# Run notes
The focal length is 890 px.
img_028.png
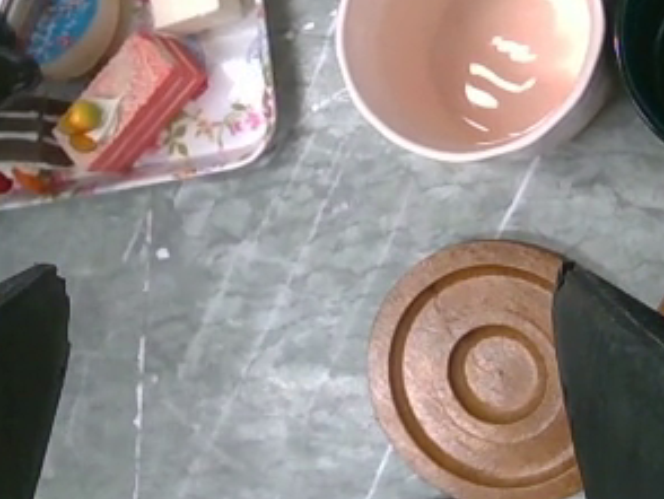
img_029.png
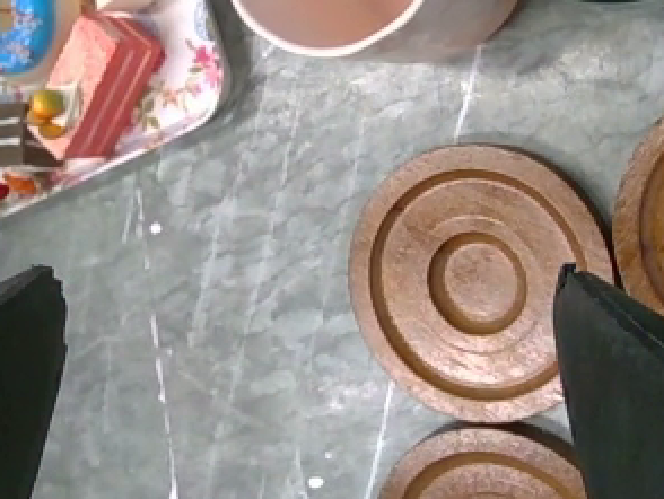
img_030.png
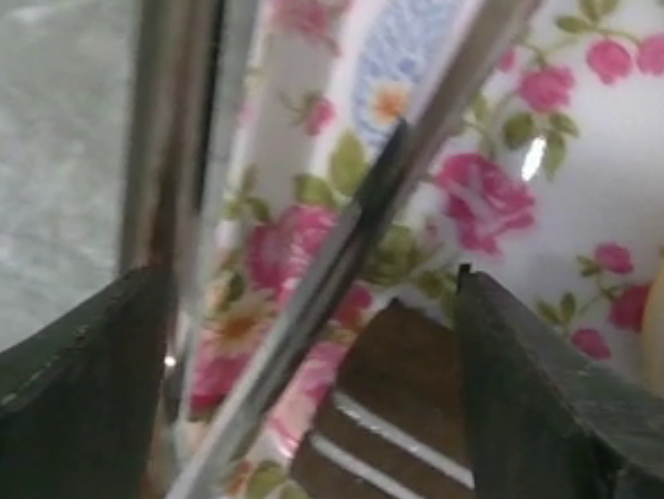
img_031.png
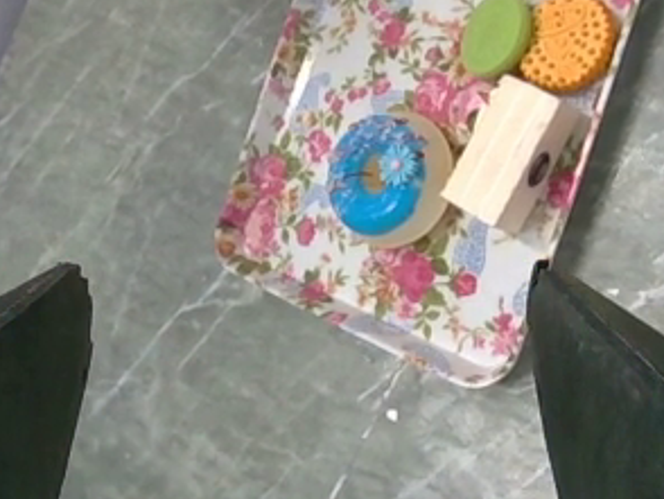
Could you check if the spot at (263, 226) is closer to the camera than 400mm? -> no
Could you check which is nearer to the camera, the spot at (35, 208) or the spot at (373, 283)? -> Going with the spot at (373, 283).
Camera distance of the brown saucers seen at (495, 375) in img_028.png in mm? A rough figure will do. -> I'd estimate 369mm.
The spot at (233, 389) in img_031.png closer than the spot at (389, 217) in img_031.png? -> no
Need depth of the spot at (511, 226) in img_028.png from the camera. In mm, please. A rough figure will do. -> Depth: 367mm.
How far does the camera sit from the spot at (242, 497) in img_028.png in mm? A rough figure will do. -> The spot at (242, 497) in img_028.png sits about 427mm away.
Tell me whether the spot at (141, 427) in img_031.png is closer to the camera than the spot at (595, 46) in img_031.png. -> no
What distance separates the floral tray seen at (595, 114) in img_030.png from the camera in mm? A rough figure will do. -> The camera is 150mm from the floral tray seen at (595, 114) in img_030.png.
